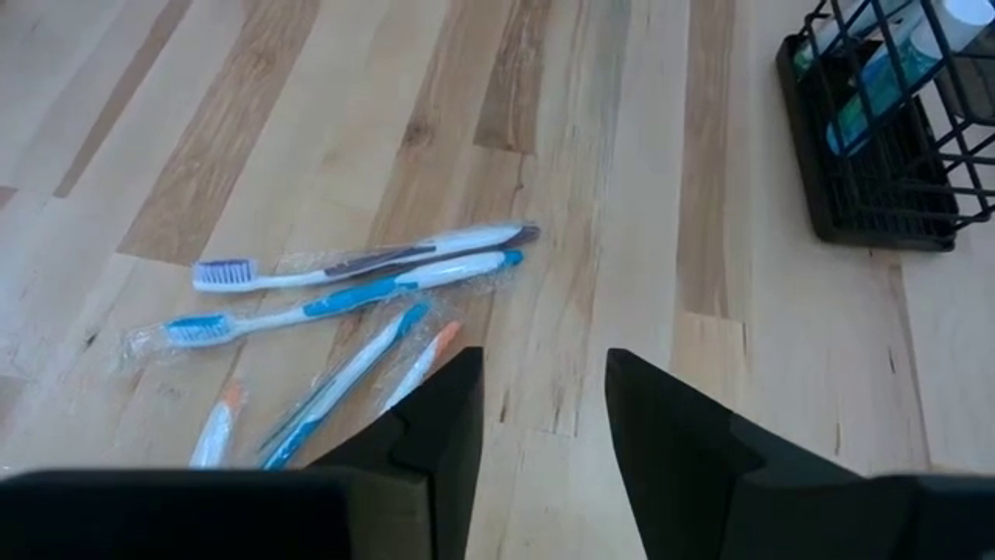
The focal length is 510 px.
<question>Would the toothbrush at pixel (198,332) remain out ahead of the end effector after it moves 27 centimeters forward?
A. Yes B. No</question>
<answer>B. No</answer>
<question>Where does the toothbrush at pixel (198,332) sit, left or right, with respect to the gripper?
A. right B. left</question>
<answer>B. left</answer>
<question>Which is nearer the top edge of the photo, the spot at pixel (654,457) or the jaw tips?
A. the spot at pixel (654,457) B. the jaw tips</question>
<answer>B. the jaw tips</answer>
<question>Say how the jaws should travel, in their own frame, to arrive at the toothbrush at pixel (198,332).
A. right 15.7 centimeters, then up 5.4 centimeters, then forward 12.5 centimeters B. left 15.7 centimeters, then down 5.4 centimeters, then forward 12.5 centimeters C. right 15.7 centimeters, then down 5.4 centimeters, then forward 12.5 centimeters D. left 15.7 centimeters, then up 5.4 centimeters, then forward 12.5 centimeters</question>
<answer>B. left 15.7 centimeters, then down 5.4 centimeters, then forward 12.5 centimeters</answer>
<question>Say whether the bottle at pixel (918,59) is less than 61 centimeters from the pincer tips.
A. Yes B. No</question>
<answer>A. Yes</answer>
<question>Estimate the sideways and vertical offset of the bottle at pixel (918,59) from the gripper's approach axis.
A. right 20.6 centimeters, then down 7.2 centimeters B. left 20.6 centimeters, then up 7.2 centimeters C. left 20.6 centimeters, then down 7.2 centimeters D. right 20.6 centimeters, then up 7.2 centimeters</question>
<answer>D. right 20.6 centimeters, then up 7.2 centimeters</answer>
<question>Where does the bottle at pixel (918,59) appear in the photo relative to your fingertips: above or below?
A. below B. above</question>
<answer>B. above</answer>
